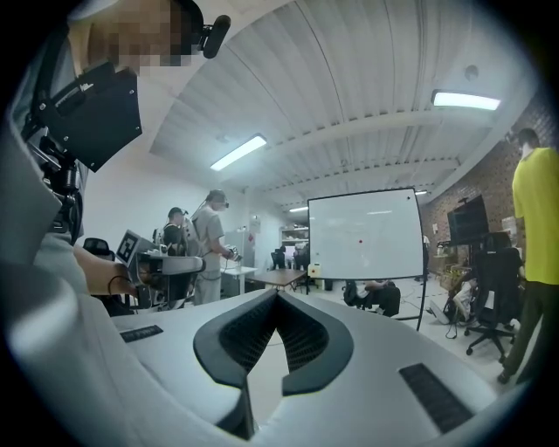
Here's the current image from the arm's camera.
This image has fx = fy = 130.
Question: Estimate the camera's range to the spot at pixel [315, 112]. Measure in cm. No need to be exact. Just the number.
Answer: 170

Question: the depth at the spot at pixel [204, 286] (cm)? No need to be exact. Just the number.
Answer: 131

Question: Give me the direct distance from the spot at pixel [204, 286] to the spot at pixel [250, 282]. Measure in cm. No need to be exact. Just the number.
Answer: 154

Question: Please verify whether the lens is less than 77 cm from the spot at pixel [386, 259].
Answer: No.

Question: Along the viewing direction, how far away is the spot at pixel [201, 109] (cm)? No need to be exact. Just the number.
Answer: 156

Question: Any idea how far the spot at pixel [279, 100] is from the spot at pixel [386, 259] (cm)? No need to be exact. Just the number.
Answer: 246

Question: depth of the spot at pixel [165, 195]
Measure in cm. No need to be exact. Just the number.
Answer: 233

